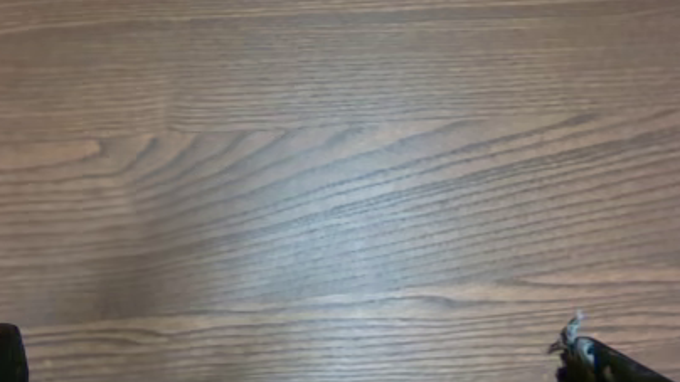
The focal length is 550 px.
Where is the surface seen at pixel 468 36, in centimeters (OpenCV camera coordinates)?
(10.1, -12.3, 43.4)

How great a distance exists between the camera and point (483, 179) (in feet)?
1.360

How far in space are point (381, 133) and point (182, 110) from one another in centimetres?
14.6

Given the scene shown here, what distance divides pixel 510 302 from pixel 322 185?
6.19 inches

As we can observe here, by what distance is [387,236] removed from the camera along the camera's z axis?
394 millimetres

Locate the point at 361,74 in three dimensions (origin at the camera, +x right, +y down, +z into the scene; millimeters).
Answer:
(15, -88, 413)

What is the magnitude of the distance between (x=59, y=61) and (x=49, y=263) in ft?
0.472

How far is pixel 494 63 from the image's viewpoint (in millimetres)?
433

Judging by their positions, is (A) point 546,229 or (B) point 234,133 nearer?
(B) point 234,133

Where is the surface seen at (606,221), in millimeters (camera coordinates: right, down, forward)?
(199, 22, 425)

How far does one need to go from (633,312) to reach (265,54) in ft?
1.080

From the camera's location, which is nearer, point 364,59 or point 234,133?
point 234,133

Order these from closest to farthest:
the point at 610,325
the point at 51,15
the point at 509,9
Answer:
the point at 51,15 < the point at 610,325 < the point at 509,9

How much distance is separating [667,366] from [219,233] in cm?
33.3

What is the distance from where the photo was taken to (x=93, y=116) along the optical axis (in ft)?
1.224

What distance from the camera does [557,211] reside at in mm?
419

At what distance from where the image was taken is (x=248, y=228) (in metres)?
0.378

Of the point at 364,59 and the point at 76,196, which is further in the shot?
the point at 364,59

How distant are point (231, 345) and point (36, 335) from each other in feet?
0.413

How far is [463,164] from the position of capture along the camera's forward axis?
1.358 ft

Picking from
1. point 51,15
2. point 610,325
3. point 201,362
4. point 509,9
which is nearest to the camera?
point 201,362

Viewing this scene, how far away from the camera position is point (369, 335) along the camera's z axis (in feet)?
1.246

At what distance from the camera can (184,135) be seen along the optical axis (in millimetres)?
382
